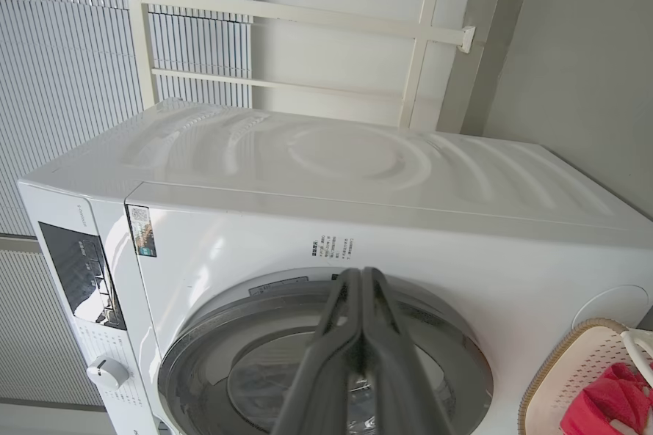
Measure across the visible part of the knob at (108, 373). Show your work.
Real span ≈ 5.5 cm
Edge pixels: (95, 360), (120, 385)
Span in the image = sqrt((120 - 95)^2 + (385 - 360)^2) = 35 px
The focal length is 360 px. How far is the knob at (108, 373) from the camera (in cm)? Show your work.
Distance = focal length * real span / span in the image = 360 * 5.5 / 35 = 56.6 cm
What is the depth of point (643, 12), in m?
0.551
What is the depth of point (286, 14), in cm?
106.0
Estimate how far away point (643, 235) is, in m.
0.459
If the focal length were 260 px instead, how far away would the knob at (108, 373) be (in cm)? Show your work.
Distance = focal length * real span / span in the image = 260 * 5.5 / 35 = 40.9 cm
